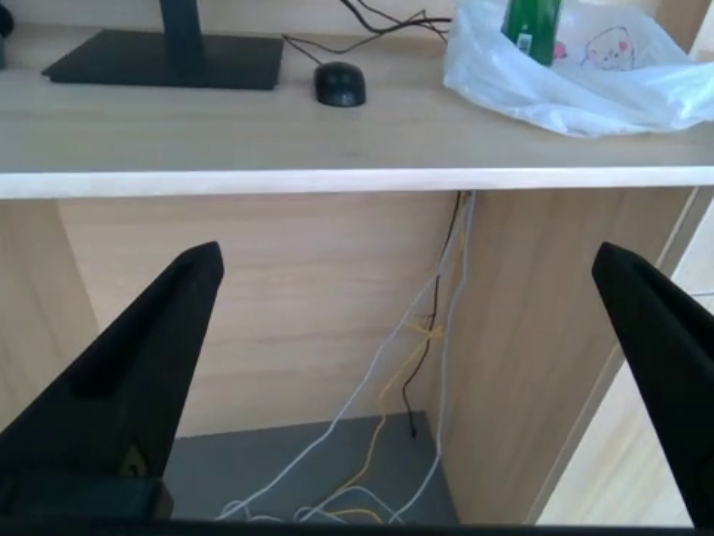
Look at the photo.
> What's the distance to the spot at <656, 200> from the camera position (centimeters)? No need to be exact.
approx. 50 cm
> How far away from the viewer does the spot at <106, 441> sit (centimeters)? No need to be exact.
approx. 7 cm
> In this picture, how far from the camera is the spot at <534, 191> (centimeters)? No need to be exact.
approx. 72 cm
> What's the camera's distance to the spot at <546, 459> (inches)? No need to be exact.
approx. 29 in
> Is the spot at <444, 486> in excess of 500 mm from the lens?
yes
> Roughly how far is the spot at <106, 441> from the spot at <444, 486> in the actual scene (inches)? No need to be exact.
approx. 48 in
